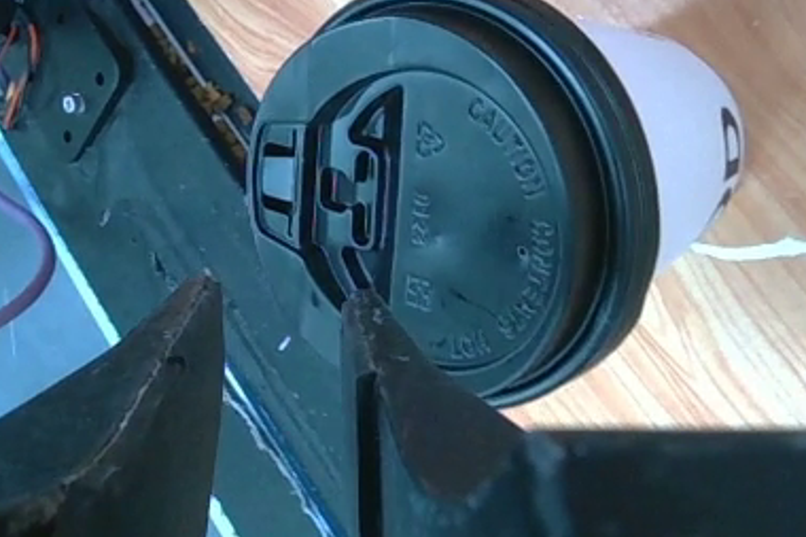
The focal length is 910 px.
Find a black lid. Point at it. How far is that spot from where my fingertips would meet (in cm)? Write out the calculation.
Where the fingertips would meet: at (279, 298), depth ≈ 14.9 cm
Black lid: at (452, 187), depth ≈ 17.0 cm
Ahead = object depth - fingertip depth = 17.0 - 14.9 = 2.1 cm
Right of the fingertips ≈ 3.1 cm
Down from the fingertips ≈ -1.8 cm
Distance = √(ahead² + right² + down²) = √(2.1² + 3.1² + (-1.8)²) = 4.2 cm
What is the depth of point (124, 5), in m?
0.415
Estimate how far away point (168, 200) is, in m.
0.411
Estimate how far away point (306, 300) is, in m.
0.198
